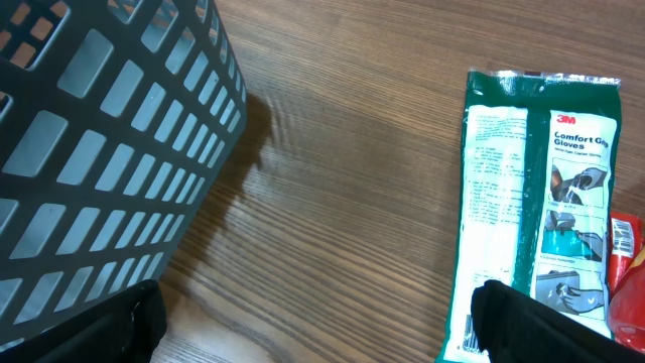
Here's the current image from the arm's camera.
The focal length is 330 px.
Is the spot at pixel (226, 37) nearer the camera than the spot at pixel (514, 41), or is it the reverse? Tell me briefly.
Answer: The spot at pixel (226, 37) is nearer.
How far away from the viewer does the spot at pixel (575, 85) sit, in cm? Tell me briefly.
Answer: About 31.4 centimeters from the camera.
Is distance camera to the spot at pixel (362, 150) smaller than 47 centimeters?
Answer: Yes
